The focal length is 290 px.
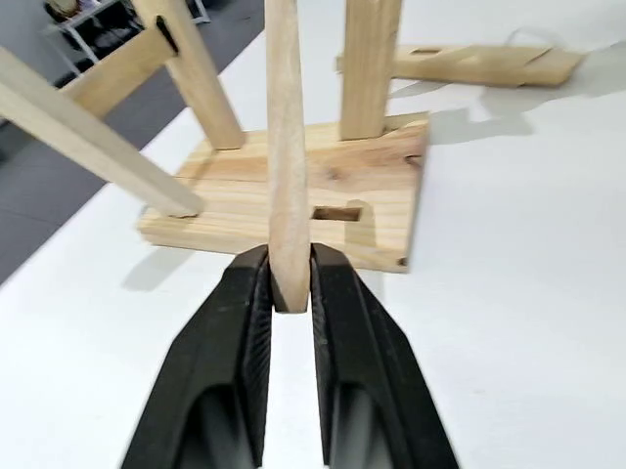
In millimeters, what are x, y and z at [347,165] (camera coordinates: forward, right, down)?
(241, 32, -65)

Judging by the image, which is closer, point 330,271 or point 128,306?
point 330,271

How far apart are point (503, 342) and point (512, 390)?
2.4 cm

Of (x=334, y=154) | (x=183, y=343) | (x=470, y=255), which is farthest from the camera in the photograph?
(x=334, y=154)

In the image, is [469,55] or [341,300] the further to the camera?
[469,55]

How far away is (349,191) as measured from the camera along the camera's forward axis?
0.22m

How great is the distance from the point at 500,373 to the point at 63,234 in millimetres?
456

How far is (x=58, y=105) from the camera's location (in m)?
0.16

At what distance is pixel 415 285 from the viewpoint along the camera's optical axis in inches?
7.56

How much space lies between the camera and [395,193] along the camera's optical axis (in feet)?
0.69

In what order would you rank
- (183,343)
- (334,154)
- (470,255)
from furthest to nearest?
(334,154), (470,255), (183,343)

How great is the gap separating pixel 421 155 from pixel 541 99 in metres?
0.14

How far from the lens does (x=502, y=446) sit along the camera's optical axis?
0.14 meters

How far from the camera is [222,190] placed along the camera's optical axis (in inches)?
10.68

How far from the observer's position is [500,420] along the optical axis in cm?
14.2

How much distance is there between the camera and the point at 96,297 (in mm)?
275

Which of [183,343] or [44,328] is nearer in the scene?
[183,343]

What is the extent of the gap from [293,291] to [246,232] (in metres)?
0.15

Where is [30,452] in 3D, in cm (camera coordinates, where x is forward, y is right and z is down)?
(19.5, -18.8, 14.2)

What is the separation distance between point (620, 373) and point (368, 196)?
162mm

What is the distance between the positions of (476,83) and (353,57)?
0.538ft

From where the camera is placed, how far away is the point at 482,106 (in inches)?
10.89

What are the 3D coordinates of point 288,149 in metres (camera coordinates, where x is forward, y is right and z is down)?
(0.101, -0.007, -0.033)
